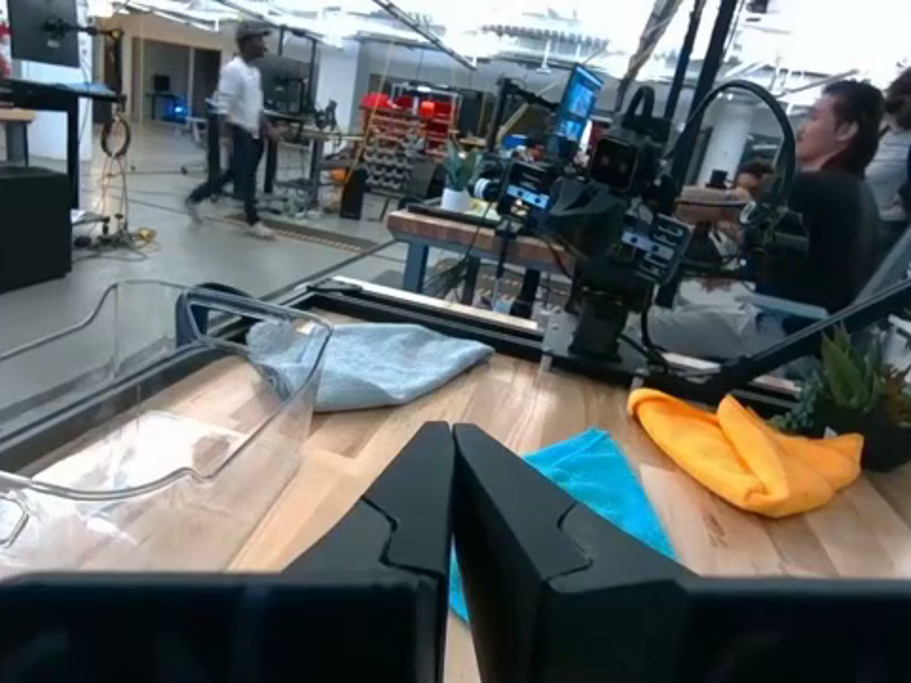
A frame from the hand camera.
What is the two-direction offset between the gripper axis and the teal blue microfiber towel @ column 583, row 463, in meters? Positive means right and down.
(0.135, 0.207)
